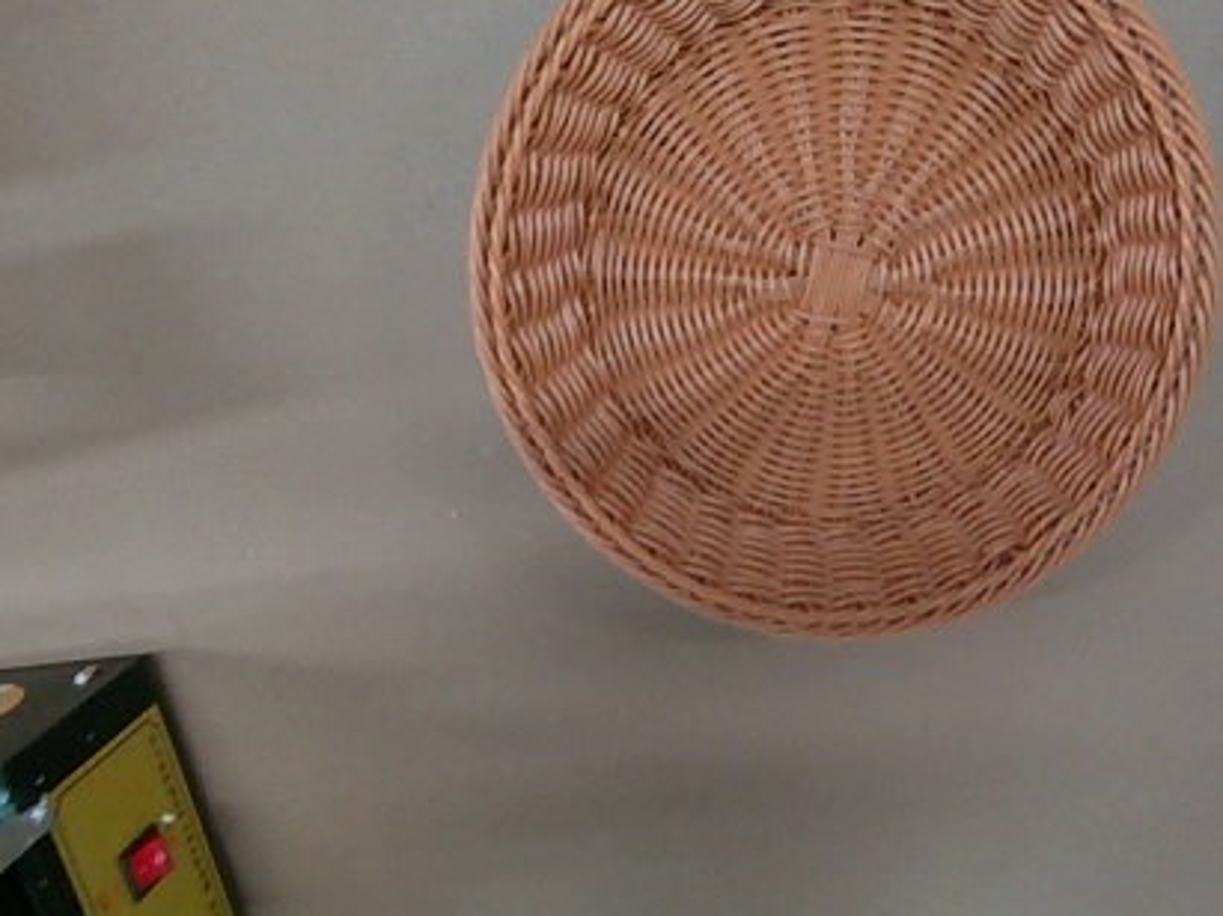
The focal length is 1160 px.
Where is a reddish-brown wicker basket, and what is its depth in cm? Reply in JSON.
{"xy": [843, 239], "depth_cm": 48.4}
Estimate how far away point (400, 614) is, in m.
0.57
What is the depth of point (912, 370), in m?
0.50
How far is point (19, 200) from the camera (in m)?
0.50
